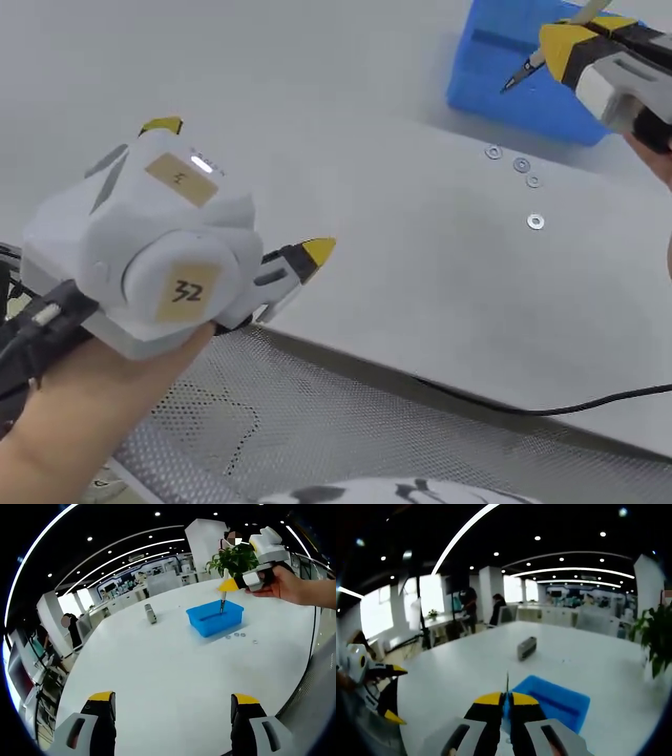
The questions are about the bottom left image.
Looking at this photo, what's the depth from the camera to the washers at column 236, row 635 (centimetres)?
28.8 centimetres
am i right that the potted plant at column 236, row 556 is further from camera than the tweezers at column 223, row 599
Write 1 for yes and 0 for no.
1
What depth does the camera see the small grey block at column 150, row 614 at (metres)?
0.461 metres
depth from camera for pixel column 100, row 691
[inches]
9.7 inches
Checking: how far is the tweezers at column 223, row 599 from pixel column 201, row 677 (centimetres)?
17.8 centimetres
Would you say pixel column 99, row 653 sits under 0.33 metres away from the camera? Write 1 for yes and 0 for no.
0
